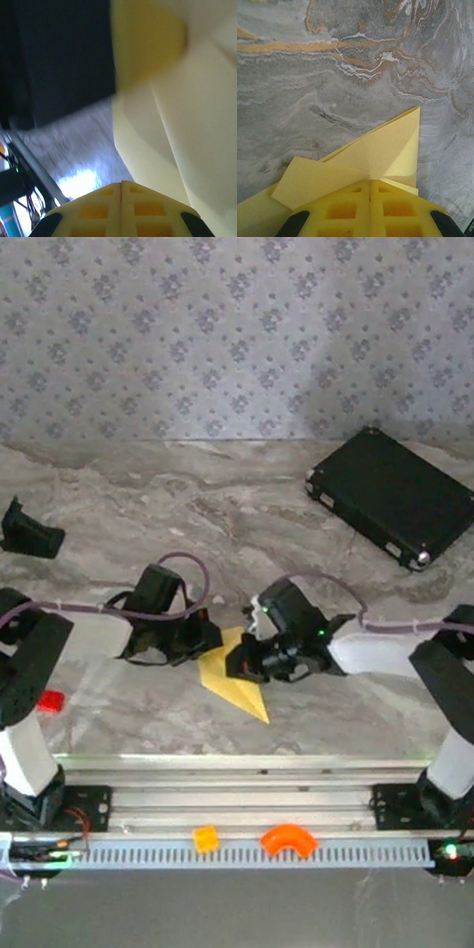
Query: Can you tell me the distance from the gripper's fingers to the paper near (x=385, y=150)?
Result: 2.1 cm
